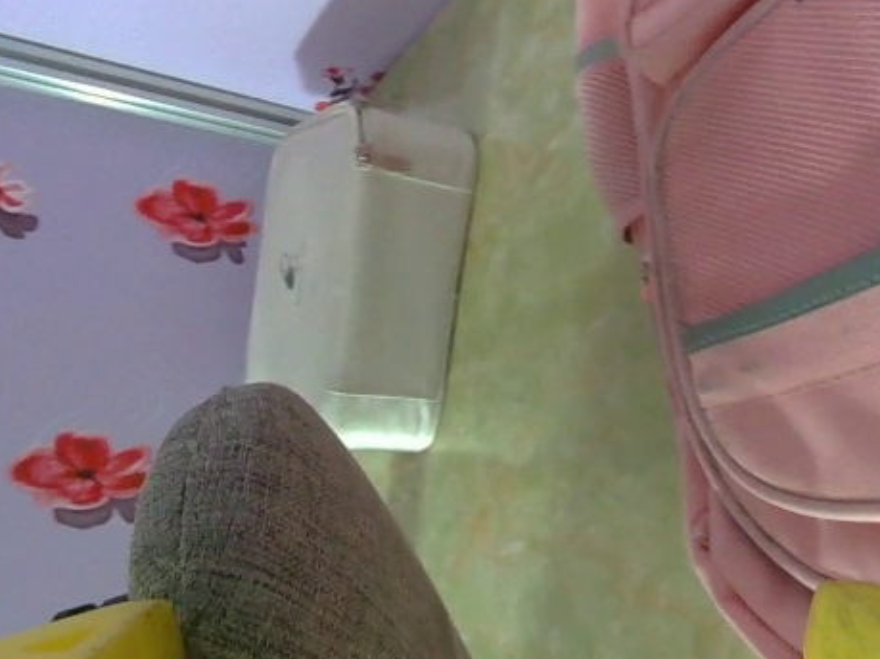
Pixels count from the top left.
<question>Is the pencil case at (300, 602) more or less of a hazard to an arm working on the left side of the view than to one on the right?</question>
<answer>More</answer>
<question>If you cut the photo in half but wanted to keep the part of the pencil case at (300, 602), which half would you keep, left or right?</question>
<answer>Left</answer>
